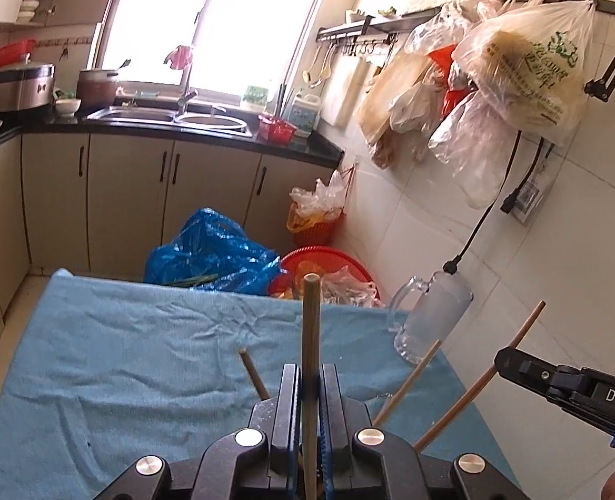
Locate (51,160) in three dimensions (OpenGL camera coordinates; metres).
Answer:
(-1.070, 0.418, -1.012)

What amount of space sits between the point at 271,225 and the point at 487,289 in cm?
104.0

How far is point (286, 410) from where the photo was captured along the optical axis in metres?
0.09

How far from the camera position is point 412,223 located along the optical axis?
0.91 meters

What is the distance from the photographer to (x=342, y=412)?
0.09m

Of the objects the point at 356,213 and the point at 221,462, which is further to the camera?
the point at 356,213

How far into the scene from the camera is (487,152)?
612mm

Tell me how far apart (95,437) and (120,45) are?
6.345ft

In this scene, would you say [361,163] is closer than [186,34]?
Yes

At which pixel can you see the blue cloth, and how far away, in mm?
(102, 386), 296 mm

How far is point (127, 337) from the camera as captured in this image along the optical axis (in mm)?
373

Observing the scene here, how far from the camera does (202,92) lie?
5.252 ft

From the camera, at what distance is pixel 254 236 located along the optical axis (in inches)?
58.83

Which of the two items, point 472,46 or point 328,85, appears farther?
point 328,85

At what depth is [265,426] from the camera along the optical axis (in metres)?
0.08

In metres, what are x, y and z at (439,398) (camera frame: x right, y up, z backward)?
(0.219, -0.238, -0.458)

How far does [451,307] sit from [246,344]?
0.32 m

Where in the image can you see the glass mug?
[434, 318]

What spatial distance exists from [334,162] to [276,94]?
24.92 inches
